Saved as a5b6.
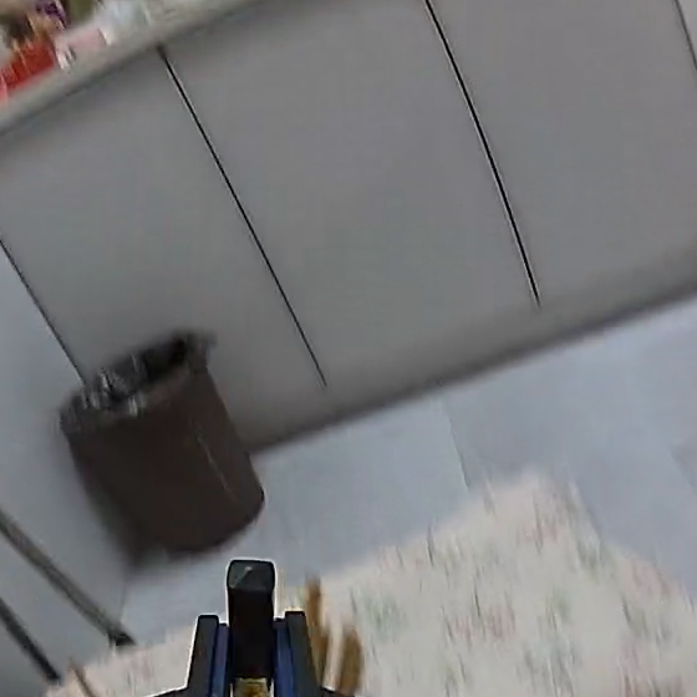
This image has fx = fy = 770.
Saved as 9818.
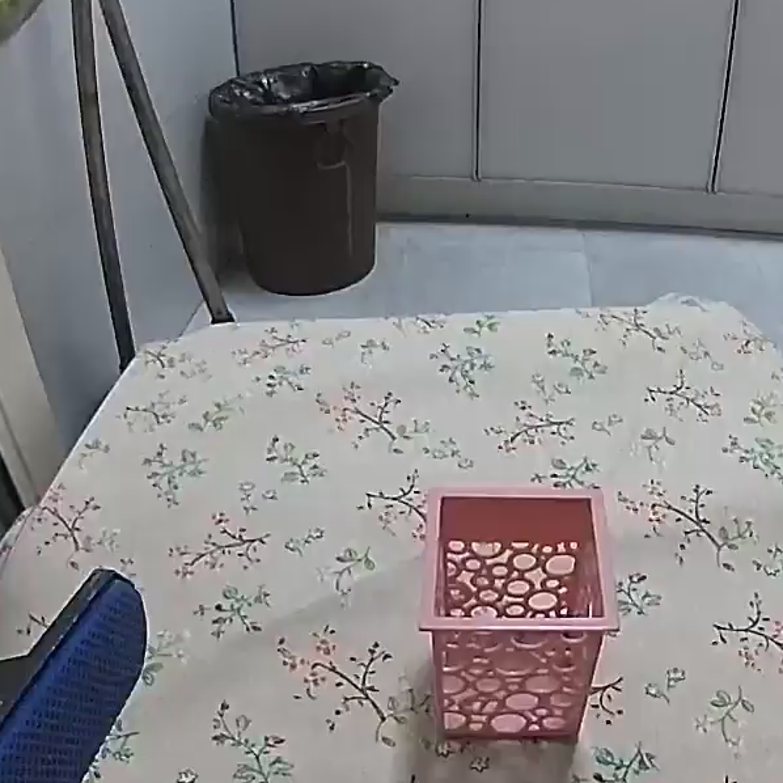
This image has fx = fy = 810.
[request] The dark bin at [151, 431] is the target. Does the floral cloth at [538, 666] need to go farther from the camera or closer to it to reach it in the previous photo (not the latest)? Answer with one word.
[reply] farther
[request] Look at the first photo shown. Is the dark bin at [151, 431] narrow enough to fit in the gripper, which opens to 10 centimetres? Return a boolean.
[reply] false
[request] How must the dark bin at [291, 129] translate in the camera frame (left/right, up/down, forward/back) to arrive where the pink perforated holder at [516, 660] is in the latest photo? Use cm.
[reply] right: 26.6 centimetres, down: 42.9 centimetres and back: 73.0 centimetres
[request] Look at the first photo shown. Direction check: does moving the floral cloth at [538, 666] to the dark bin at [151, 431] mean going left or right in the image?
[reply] left
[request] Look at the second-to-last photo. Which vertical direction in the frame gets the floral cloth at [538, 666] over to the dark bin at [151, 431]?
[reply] up
